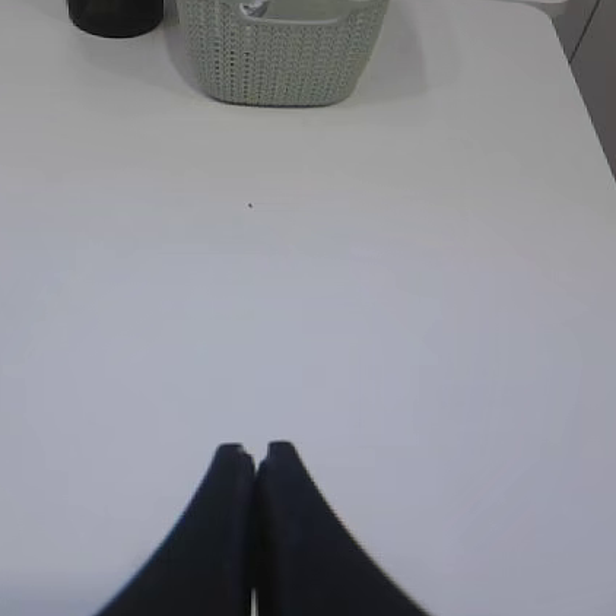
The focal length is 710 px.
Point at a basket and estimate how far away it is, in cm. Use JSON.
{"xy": [279, 51], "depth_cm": 49.6}
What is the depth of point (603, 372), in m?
0.41
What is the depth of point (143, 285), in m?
0.43
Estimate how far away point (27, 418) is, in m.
0.37
